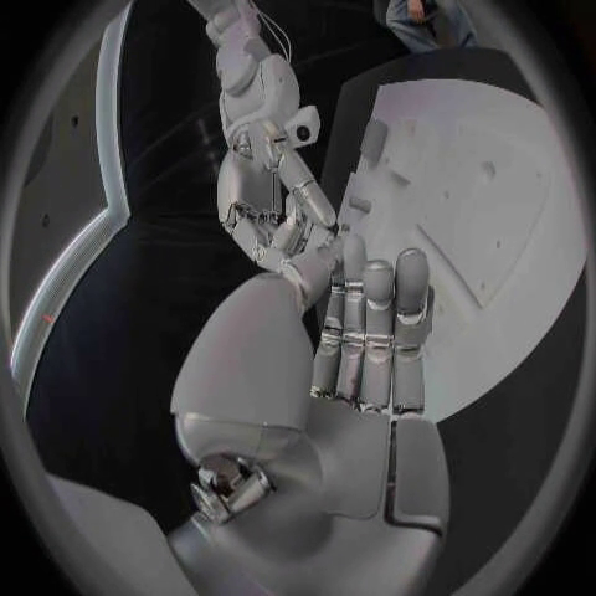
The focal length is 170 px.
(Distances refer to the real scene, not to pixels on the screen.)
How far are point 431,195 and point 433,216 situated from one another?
0.073ft

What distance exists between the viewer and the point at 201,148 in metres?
1.017

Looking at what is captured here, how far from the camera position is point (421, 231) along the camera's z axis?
0.542 ft

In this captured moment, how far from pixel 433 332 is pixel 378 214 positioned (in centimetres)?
17.6

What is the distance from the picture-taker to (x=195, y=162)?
108.1cm

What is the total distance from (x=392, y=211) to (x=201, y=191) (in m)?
1.637

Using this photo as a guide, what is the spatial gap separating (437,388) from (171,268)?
1397 mm

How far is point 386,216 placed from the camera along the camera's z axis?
0.229 meters

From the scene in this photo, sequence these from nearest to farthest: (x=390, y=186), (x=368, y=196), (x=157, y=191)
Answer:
(x=390, y=186) → (x=368, y=196) → (x=157, y=191)

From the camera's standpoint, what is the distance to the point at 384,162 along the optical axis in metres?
0.232

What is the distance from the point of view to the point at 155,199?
1.204 metres

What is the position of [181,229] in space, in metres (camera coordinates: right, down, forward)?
(-1.075, -0.517, 1.275)

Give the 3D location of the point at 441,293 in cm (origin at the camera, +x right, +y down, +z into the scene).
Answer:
(14.7, -0.5, 13.6)

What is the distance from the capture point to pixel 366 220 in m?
0.277

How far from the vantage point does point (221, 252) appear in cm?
120.3

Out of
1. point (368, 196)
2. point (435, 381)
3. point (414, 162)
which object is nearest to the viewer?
point (435, 381)

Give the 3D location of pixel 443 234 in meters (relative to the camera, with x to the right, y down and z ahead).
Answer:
(0.150, -0.054, 0.130)

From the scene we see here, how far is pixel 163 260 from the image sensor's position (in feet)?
3.362

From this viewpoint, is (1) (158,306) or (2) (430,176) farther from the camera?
(1) (158,306)

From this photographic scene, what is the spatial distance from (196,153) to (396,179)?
152.9cm

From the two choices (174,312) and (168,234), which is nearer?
(174,312)

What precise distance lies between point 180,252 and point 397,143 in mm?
1428

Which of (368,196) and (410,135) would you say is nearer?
(410,135)
